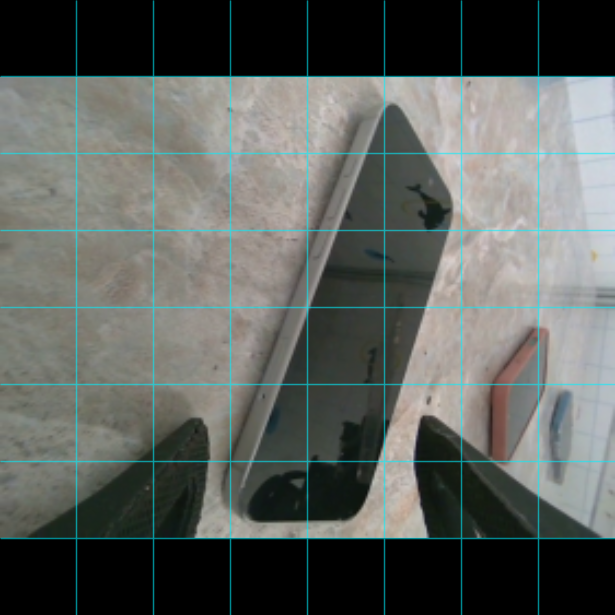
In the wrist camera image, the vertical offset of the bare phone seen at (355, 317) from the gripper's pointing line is 1.1 cm up.
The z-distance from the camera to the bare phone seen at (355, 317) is 12.9 cm.
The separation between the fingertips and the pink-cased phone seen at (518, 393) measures 26.5 cm.
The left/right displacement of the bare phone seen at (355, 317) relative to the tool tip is 1.5 cm right.
